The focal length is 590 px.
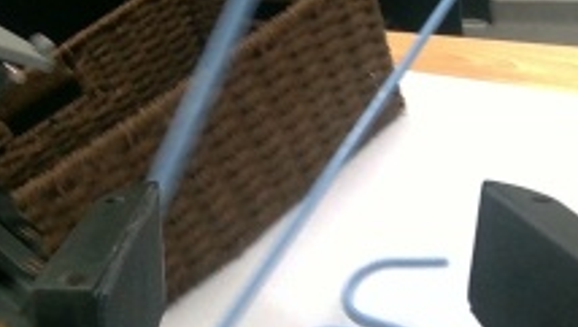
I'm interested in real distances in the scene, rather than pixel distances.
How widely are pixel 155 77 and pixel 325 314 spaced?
35.8cm

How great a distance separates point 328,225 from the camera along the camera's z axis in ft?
1.274

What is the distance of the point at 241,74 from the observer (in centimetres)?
36.6

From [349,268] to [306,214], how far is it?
6.4cm

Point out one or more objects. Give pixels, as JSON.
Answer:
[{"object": "hanger", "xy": [320, 185]}]

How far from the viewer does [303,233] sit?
38.9 centimetres

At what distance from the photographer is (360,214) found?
1.268 feet

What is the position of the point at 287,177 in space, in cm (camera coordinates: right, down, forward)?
(-0.1, 1.0, 40.5)

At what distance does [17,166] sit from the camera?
20.95 inches

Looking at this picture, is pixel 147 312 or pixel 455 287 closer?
pixel 147 312

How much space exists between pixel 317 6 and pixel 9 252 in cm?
27.1

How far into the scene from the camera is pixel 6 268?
0.569 feet

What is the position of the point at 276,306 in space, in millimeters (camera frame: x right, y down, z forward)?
(-7, 85, 343)

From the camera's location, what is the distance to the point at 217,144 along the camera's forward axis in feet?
1.196

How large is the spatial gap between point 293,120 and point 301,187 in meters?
0.050

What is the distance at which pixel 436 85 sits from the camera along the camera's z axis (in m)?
0.487

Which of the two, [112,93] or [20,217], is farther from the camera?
[112,93]
